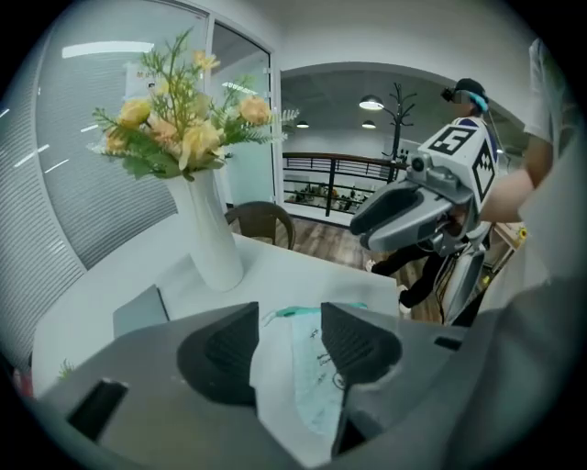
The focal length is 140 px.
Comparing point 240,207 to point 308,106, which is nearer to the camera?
point 240,207

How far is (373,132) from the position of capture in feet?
8.170

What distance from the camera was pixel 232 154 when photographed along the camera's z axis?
1.734 m

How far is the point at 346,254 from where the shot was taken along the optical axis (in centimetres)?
145.7

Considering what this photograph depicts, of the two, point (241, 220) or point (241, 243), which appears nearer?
point (241, 243)

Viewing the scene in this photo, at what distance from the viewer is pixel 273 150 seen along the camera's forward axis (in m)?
1.613

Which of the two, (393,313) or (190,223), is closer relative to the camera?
(190,223)

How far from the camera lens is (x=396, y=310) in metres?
0.213

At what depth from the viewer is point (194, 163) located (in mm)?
132

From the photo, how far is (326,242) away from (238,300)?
1482mm

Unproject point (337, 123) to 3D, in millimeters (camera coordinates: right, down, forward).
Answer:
(1073, -2673, 2696)

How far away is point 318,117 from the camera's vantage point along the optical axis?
2.771 metres

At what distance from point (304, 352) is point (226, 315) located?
0.153 meters

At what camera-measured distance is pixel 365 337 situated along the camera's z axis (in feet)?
0.172

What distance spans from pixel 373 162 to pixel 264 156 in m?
1.340

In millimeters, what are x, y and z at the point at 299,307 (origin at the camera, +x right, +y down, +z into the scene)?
(13, 128, 228)

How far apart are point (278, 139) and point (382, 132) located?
3.647 metres

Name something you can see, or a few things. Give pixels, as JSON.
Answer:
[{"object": "pouch", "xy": [308, 380]}]
